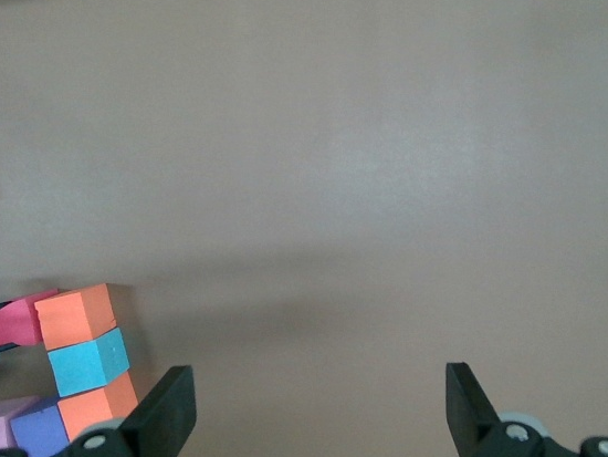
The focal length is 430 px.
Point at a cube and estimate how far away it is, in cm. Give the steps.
Location: (17, 324)
Endpoints: (25, 296), (26, 345)
Size in the image = sqrt((26 - 25)**2 + (345 - 296)**2) = 49 px
Physical size ~ 6.0 cm
Depth = focal length * physical size / size in the image = 430 * 6.0 / 49 = 52.7 cm
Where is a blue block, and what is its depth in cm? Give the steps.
Location: (87, 365)
Endpoints: (83, 343), (98, 386)
Size in the image = sqrt((98 - 83)**2 + (386 - 343)**2) = 46 px
Physical size ~ 5.6 cm
Depth = focal length * physical size / size in the image = 430 * 5.6 / 46 = 52.3 cm
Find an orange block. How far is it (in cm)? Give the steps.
Location: (77, 315)
Endpoints: (70, 292), (82, 340)
Size in the image = sqrt((82 - 70)**2 + (340 - 292)**2) = 49 px
Physical size ~ 6.2 cm
Depth = focal length * physical size / size in the image = 430 * 6.2 / 49 = 54.4 cm
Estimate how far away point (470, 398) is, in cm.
12.2
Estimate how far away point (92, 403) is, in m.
0.52
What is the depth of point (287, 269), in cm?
58.7
